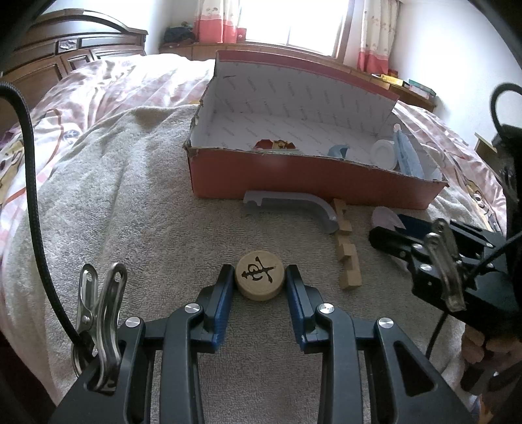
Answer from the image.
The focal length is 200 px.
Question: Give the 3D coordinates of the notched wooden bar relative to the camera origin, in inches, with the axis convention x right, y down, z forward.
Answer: 2.5, 0.8, 5.4

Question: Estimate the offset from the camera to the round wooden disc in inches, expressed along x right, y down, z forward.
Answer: 0.0, 1.4, 4.4

